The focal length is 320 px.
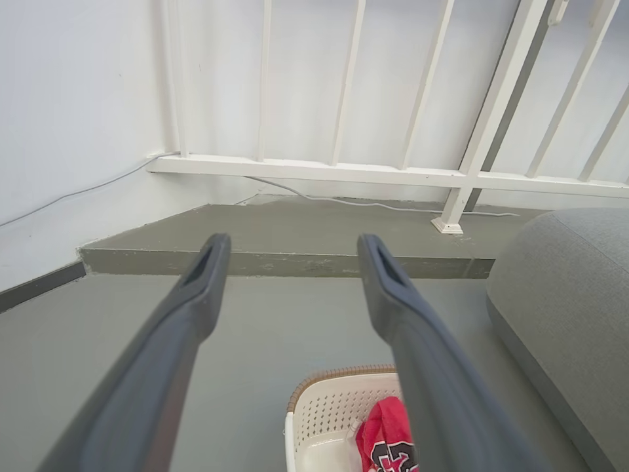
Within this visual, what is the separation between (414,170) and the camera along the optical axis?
2.901 ft

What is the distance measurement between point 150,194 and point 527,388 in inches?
36.70

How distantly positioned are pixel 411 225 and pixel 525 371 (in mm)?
474

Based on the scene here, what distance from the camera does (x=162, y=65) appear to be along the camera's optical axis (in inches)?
25.91

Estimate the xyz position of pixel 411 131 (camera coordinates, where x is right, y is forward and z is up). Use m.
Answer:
(0.242, 0.826, 0.264)

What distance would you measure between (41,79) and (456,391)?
2.414 ft

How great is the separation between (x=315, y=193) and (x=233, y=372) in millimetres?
662

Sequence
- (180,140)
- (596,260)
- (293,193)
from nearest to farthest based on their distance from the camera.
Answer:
(596,260) < (180,140) < (293,193)

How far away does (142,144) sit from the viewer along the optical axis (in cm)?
70.3

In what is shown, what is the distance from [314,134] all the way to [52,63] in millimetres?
699

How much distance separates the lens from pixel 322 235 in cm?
89.5

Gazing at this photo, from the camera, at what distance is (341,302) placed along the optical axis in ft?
2.58

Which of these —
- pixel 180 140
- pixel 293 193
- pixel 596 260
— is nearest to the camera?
pixel 596 260

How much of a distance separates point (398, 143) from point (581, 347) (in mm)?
749

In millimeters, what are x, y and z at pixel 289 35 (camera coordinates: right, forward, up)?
(-68, 852, 550)

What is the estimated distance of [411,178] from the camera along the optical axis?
34.62 inches

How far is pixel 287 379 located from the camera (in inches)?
23.67

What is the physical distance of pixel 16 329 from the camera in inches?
22.87

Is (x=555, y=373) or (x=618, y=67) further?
(x=618, y=67)

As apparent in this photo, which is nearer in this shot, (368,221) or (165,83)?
(165,83)

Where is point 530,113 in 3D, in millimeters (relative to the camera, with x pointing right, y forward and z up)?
(670, 1034, 381)

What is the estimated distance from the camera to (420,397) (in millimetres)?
70
